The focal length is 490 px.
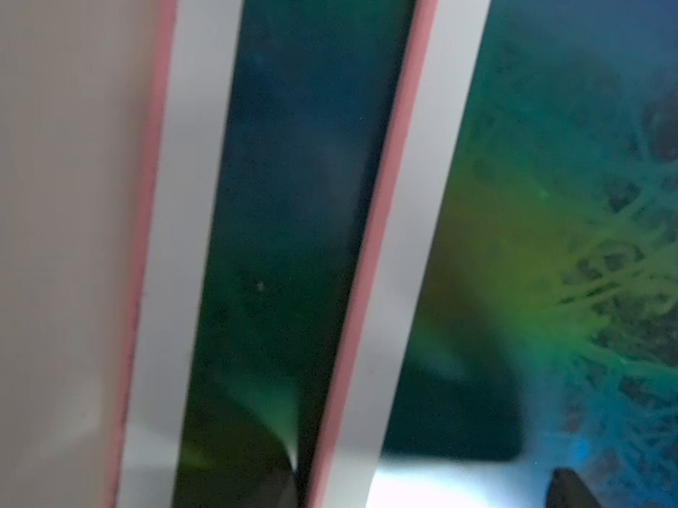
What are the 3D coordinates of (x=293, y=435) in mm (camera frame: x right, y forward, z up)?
(-7, 91, -30)

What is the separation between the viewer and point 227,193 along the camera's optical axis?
8.0 centimetres

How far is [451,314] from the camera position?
0.09 meters

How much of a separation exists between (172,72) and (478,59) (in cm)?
4.8

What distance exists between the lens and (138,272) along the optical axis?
0.280 ft

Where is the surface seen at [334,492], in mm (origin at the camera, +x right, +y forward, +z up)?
(0, 93, -41)

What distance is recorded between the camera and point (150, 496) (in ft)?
0.31

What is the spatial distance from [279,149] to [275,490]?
5.5 centimetres

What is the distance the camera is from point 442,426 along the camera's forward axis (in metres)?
0.09

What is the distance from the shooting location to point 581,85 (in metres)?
0.08

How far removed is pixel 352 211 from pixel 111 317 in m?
0.04

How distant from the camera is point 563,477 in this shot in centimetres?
8.8

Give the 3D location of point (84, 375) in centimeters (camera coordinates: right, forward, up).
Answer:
(-4.2, 9.2, -1.9)

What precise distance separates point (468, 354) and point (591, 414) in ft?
0.10

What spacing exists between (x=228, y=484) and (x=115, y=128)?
0.06 metres

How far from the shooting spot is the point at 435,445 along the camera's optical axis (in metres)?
0.09

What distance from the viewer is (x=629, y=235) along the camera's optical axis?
88 mm

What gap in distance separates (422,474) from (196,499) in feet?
0.14
